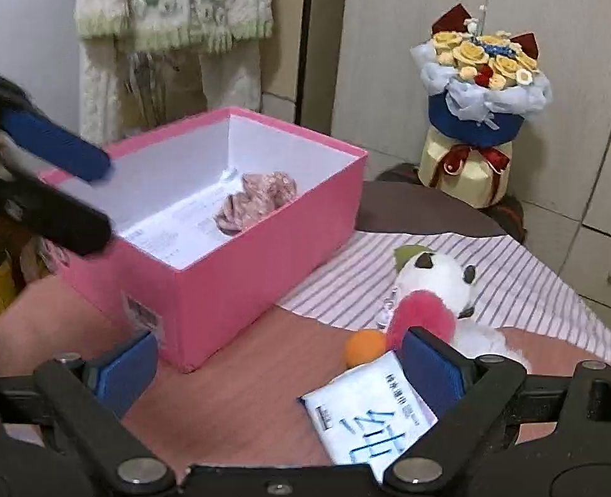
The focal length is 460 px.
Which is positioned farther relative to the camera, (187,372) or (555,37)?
(555,37)

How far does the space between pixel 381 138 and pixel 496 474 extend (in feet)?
3.88

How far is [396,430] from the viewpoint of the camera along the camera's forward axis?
0.30m

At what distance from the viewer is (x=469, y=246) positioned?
0.57 m

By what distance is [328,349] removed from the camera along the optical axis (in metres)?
0.41

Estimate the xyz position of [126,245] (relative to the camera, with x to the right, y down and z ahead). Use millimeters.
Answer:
(-127, -2, 317)

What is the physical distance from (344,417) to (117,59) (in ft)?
3.54

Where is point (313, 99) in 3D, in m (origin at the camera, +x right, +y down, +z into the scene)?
(0.026, -0.462, 1.399)

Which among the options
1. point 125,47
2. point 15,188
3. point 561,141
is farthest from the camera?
point 125,47

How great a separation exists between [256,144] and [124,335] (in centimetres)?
30.3

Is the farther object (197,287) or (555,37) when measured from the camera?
(555,37)

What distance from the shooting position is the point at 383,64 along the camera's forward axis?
1080 millimetres

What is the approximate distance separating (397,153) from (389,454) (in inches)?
38.71

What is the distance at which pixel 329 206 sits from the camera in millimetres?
462

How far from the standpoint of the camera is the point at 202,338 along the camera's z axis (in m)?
0.36

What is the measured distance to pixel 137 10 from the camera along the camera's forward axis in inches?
38.09

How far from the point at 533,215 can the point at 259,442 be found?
3.192ft

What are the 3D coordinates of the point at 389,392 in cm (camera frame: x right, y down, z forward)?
(6.1, 10.3, 32.1)

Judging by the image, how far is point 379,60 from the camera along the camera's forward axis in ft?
3.55

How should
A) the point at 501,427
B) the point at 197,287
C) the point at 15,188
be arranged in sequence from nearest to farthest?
1. the point at 501,427
2. the point at 15,188
3. the point at 197,287

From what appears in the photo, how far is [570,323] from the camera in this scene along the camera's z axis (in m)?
0.47

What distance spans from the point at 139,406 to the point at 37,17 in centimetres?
153.4

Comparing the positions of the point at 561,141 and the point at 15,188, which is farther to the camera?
the point at 561,141
